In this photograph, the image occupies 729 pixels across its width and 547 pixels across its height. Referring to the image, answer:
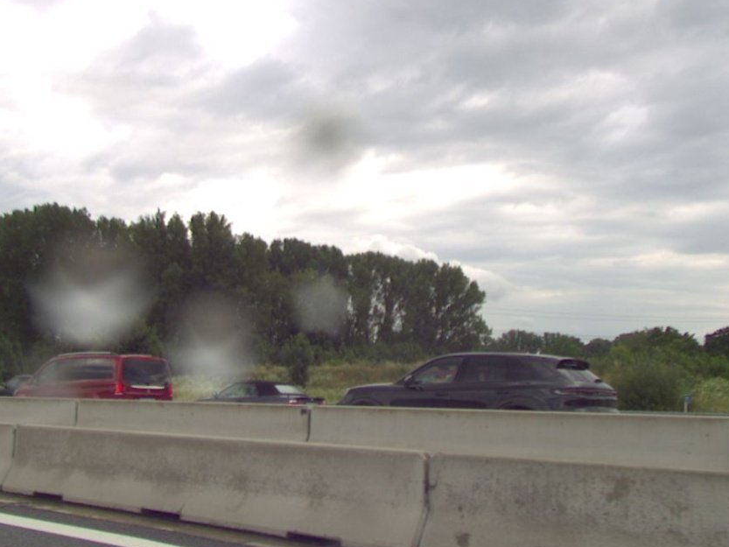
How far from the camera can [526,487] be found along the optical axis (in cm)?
628

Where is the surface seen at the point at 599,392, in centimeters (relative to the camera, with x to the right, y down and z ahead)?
(341, 171, 1305)

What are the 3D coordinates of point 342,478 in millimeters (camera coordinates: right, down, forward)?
(-187, 1681, 7263)

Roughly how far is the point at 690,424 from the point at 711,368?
52335 millimetres

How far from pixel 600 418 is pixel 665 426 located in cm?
76

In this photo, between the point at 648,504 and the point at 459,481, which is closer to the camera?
the point at 648,504

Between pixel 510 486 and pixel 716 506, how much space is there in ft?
4.51

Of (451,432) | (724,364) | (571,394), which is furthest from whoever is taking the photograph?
(724,364)

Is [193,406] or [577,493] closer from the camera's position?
[577,493]

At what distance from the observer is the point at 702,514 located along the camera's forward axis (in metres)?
5.59

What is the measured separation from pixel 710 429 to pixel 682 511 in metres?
4.58

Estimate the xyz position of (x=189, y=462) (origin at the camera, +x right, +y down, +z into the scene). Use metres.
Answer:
(-1.73, 1.80, 8.36)

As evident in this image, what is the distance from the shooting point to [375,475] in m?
7.09

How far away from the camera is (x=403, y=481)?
6867 millimetres

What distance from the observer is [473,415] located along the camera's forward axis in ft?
38.0

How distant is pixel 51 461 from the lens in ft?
32.1

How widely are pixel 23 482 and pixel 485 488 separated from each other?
6103mm

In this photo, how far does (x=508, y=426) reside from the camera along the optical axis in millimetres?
11290

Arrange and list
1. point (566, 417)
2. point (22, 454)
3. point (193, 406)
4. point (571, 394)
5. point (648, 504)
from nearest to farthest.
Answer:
point (648, 504), point (22, 454), point (566, 417), point (571, 394), point (193, 406)

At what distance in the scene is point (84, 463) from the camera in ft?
30.7

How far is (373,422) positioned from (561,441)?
283 cm

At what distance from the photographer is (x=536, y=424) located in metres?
11.1

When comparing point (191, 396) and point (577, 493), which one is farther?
point (191, 396)
